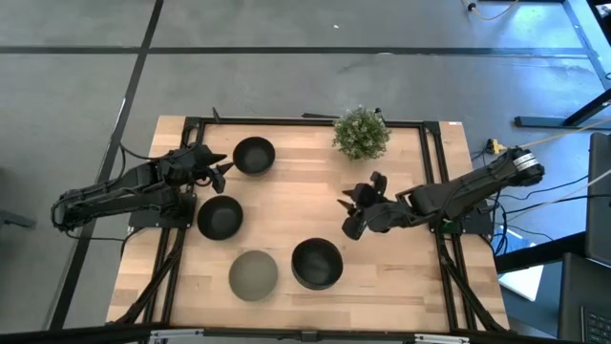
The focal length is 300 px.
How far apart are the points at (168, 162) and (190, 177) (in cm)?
10.2
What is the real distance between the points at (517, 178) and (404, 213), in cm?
25.9
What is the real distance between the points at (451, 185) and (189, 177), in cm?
67.0
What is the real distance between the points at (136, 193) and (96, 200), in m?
0.094
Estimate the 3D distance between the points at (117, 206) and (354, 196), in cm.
66.6
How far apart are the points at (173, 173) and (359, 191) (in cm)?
47.4
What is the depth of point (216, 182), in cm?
85.6
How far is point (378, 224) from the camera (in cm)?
66.6
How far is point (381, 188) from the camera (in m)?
0.819
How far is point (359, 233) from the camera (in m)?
0.783
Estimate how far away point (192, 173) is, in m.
0.847
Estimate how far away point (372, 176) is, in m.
0.812
